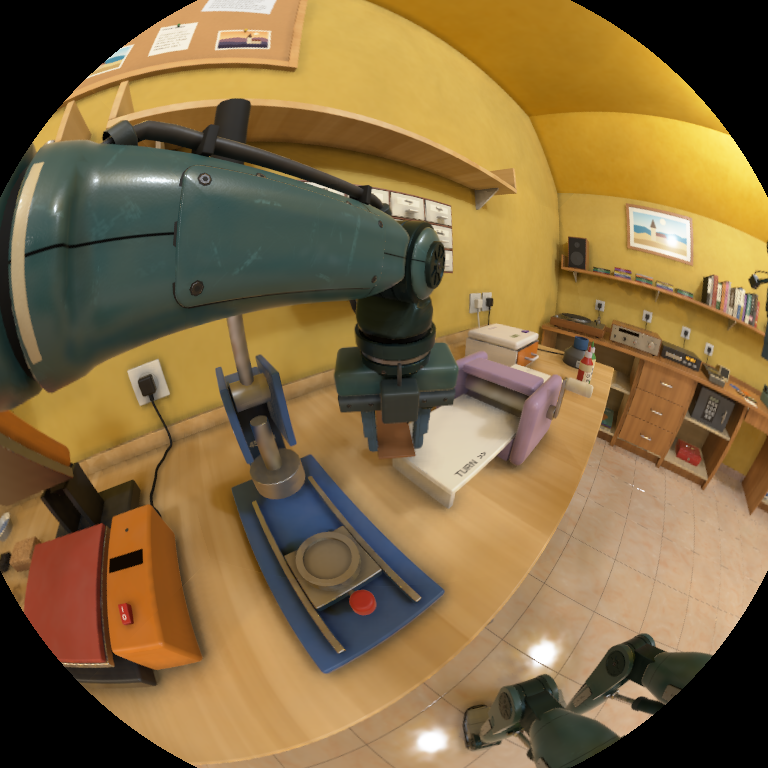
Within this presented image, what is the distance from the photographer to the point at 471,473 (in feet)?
0.968

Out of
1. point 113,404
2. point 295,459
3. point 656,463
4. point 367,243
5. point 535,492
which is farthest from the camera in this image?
point 656,463

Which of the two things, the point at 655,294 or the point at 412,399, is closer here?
the point at 412,399

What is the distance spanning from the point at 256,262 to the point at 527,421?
36.9 cm

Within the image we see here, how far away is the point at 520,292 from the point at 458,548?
144.9cm

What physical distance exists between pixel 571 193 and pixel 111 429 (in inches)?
114.95

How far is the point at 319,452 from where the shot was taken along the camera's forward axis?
1.430 ft

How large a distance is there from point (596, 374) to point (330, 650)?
38.63 inches

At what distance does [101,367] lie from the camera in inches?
11.89

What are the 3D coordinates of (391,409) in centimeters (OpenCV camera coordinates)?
(0.6, 2.1, 21.5)

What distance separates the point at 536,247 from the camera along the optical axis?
130.6cm

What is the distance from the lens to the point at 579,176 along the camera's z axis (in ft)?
3.643

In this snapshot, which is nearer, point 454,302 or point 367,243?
point 367,243

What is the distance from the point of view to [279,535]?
0.860ft

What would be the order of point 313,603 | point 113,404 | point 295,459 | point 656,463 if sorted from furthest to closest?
1. point 656,463
2. point 113,404
3. point 295,459
4. point 313,603

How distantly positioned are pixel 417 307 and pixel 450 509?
0.270 meters

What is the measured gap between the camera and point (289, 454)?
0.278 m

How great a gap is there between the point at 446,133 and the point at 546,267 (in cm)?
130.0

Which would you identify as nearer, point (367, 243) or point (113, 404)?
point (367, 243)

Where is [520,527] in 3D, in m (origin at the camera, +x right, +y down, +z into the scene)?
(0.178, 0.188, 0.267)

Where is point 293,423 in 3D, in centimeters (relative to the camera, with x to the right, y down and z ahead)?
(-19.3, 8.4, 52.2)

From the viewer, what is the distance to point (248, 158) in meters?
0.052

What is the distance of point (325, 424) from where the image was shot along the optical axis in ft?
1.694
